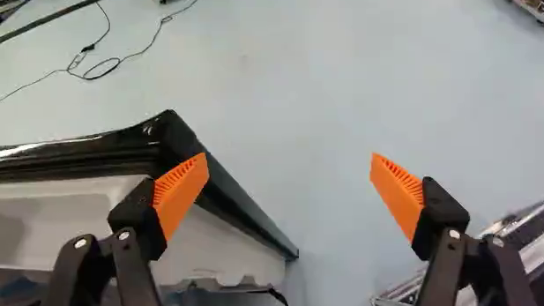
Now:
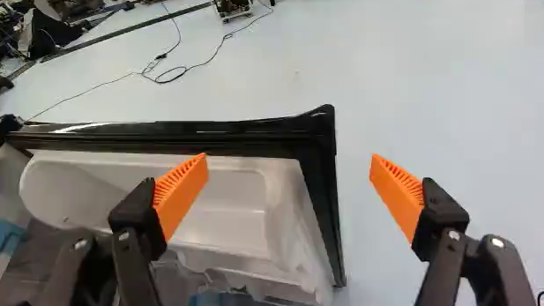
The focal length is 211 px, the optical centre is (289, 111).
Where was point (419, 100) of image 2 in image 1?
[361, 74]
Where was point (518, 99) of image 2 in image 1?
[445, 65]
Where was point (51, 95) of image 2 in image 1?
out of view
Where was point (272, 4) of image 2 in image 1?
out of view
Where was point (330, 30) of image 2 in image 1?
[277, 8]
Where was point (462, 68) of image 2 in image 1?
[399, 40]
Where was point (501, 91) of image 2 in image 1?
[431, 59]
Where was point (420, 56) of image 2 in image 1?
[362, 31]
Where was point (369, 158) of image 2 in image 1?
[317, 135]
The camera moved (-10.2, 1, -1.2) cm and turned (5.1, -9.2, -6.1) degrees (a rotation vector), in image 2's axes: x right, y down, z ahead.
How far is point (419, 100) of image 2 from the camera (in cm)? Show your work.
In image 1: (361, 74)
Lens distortion: small
Corrected for the turn = (361, 74) rotated by (-5.1, 9.2, 6.1) degrees = (403, 101)
Disparity in x = 403 - 419 = -16 px
Pixels from centre = 403 - 289 = 114 px
Depth = (focal length × move right - pixels from centre × move ahead) / disparity = (211 × (-10.2) - 114 × (-1.2)) / (-16) = (-2152.2 - (-136.8)) / (-16) = -2015.4 / (-16) = 126.0 cm
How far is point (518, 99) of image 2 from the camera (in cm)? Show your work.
In image 1: (445, 65)
Lens distortion: too large to triangulate
Depth by eye ≈ 113.2 cm
